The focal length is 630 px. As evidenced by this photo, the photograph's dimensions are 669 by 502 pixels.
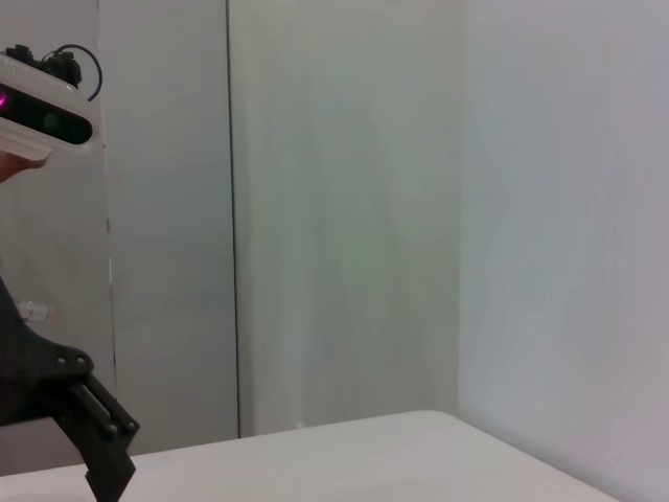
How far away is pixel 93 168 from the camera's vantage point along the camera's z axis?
155.0 cm

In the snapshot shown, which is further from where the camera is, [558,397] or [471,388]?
[471,388]

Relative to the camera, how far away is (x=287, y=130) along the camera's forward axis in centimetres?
140.7

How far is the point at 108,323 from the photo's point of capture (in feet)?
5.179

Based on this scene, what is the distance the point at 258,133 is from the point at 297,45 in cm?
26.3

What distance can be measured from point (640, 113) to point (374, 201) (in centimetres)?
64.8

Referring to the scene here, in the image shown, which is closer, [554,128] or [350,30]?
[554,128]

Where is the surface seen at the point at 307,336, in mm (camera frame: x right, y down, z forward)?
(-74, 180, 1374)

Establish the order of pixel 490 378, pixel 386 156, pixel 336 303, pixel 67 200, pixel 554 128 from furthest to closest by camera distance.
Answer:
pixel 67 200
pixel 336 303
pixel 386 156
pixel 490 378
pixel 554 128

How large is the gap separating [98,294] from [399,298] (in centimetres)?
85.6

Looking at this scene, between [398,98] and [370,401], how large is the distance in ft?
1.776

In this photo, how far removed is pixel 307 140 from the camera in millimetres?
1333

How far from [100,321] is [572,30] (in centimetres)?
133.8

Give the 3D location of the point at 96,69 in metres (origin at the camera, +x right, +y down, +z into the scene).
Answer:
(-0.594, -0.446, 1.548)

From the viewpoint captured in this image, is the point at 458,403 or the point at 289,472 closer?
the point at 289,472

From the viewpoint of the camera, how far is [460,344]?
723mm

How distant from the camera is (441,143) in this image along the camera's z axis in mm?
958

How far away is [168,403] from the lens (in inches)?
65.12

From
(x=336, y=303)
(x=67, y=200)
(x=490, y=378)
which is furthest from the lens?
(x=67, y=200)

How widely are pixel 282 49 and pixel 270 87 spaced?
99 mm

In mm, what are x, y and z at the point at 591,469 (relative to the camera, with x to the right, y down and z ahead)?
(219, 189, 560)

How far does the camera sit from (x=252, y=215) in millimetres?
1600

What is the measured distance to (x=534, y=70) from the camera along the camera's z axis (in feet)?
1.968
